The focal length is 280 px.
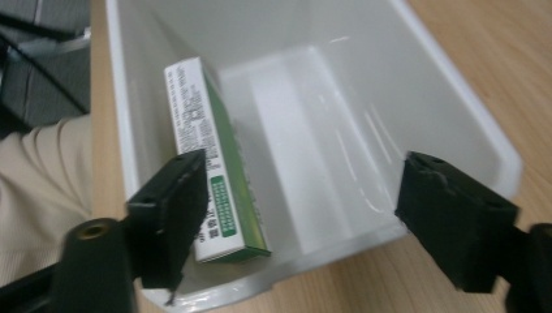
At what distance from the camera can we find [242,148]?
284mm

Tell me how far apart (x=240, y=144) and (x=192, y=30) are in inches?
4.63

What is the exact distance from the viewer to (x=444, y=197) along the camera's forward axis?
0.247ft

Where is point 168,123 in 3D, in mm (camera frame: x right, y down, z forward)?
(-77, -24, 203)

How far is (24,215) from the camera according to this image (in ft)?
0.999

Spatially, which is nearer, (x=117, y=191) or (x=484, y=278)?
(x=484, y=278)

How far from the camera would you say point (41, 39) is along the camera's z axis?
122.6 cm

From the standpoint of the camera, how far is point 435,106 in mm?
168

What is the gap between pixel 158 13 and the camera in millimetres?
243

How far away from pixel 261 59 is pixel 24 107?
129.0cm

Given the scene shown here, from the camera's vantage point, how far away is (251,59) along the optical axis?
32.1cm

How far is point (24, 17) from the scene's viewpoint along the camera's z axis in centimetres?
131.7

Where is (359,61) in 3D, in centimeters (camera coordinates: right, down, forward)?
(7.5, -8.3, 24.9)

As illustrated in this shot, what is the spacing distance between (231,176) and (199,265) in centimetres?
5.5

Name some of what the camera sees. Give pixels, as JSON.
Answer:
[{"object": "white-and-green carton", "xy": [211, 162]}]

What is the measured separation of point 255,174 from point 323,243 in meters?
0.088

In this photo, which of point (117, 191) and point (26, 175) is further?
point (26, 175)
